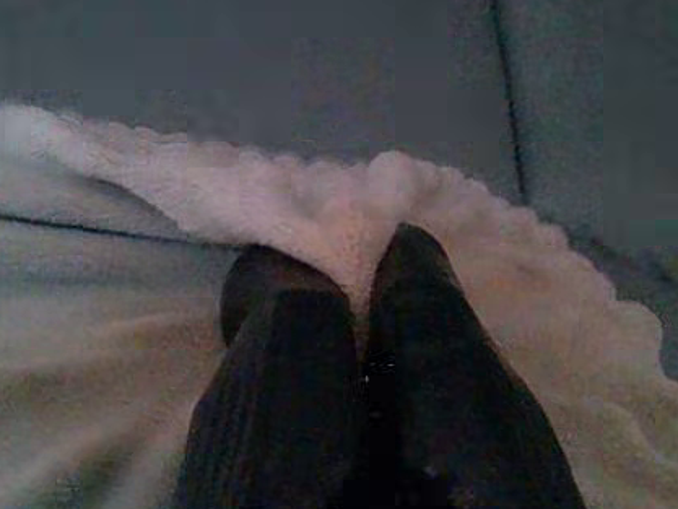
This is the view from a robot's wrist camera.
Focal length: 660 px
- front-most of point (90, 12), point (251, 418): point (251, 418)
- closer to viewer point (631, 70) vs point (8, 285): point (8, 285)
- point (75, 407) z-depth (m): 0.082
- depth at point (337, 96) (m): 0.407
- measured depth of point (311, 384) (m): 0.064
